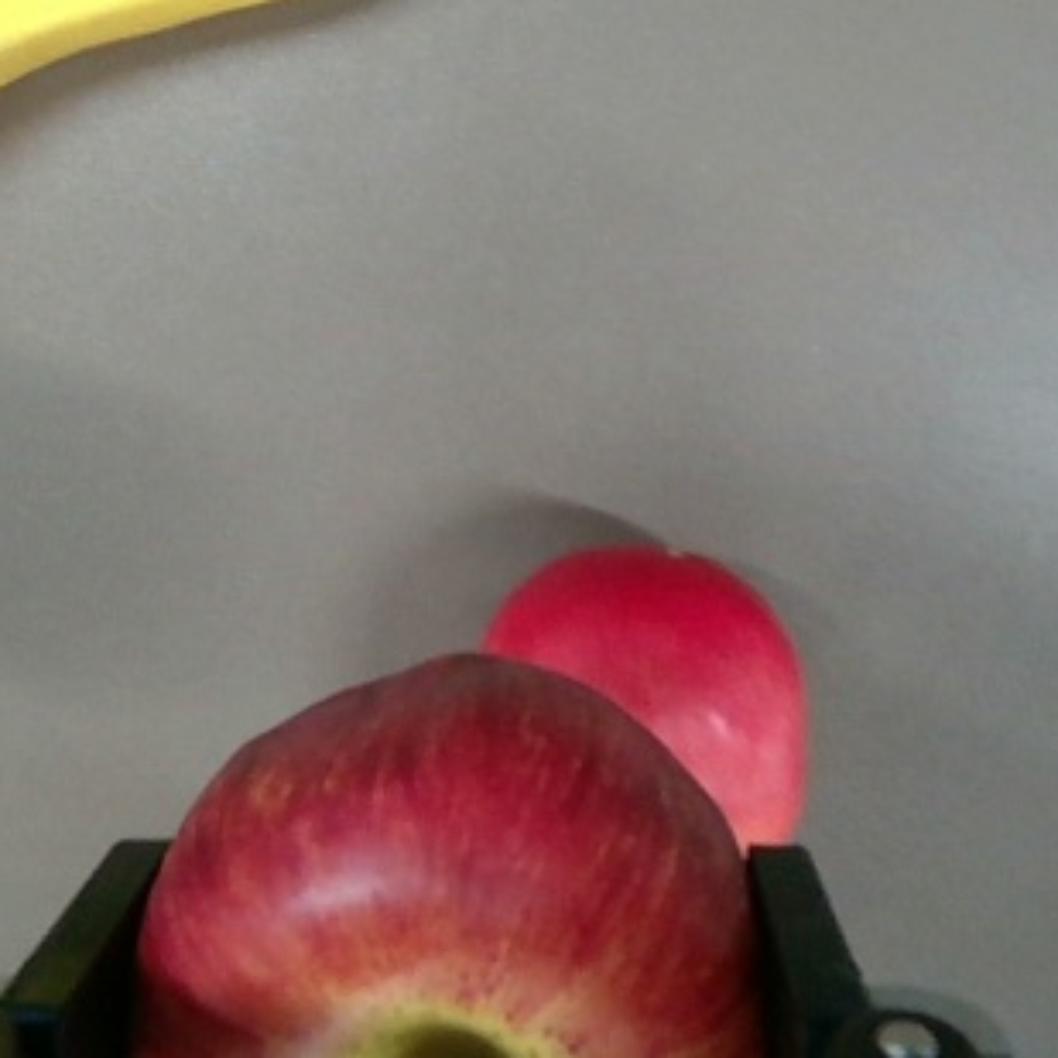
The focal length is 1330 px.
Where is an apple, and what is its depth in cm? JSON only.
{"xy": [450, 956], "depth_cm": 12.5}
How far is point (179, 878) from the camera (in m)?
0.134
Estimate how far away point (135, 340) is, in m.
0.312
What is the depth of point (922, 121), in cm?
31.1
